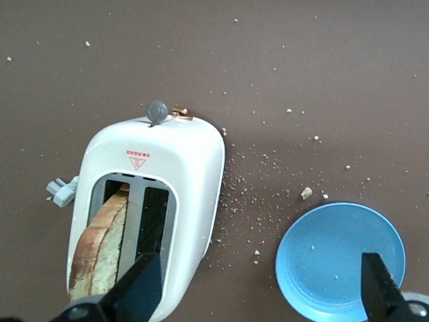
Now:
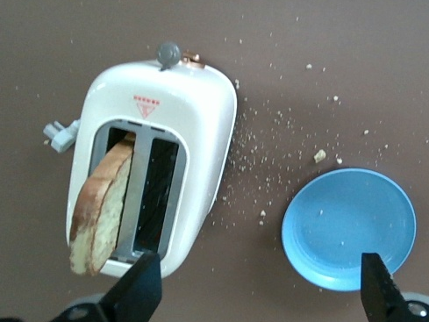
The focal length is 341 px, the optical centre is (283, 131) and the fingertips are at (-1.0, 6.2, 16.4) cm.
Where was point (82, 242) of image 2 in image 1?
[81, 288]
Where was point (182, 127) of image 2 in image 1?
[170, 176]
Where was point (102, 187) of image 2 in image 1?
[98, 235]
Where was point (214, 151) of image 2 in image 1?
[203, 195]
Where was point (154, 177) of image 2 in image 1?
[149, 224]
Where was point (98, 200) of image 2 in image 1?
[95, 248]
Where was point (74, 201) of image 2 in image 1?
[73, 251]
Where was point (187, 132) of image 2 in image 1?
[175, 179]
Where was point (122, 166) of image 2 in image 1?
[117, 215]
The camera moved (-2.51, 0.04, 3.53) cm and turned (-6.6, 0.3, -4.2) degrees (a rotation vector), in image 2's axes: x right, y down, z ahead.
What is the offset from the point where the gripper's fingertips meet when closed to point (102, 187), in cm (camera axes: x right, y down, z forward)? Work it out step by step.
Match in image 1: (98, 235)
Lens distortion: small
Without the rotation = (98, 235) rotated by (6.6, -0.3, 4.2) degrees = (95, 180)
Disparity in x = 95 - 102 = -7 px, too small to triangulate
Estimated depth ≈ 27.3 cm
Right of the camera ≈ -14.7 cm
Down from the camera ≈ 4.5 cm
From the fingertips = (right, down, depth) - fingertips = (-14.7, 4.5, 27.3) - (-1.0, 6.2, 16.4) = (-13.7, -1.7, 10.9) cm
Would closing now pinch that exact spot? no
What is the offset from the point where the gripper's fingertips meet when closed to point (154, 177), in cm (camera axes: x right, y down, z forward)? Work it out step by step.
Match in image 1: (149, 224)
Lens distortion: small
Without the rotation = (149, 224) rotated by (6.6, -0.3, 4.2) degrees = (145, 173)
Disparity in x = 145 - 154 = -9 px, too small to triangulate
Estimated depth ≈ 35.2 cm
Right of the camera = (x - centre x) · depth / focal length = (154 - 283) · 35.2 / 341 = -13.3 cm
Down from the camera = (y - centre y) · depth / focal length = (177 - 131) · 35.2 / 341 = 4.7 cm
From the fingertips = (right, down, depth) - fingertips = (-13.3, 4.7, 35.2) - (-1.0, 6.2, 16.4) = (-12.3, -1.5, 18.8) cm
Would closing now pinch that exact spot? no
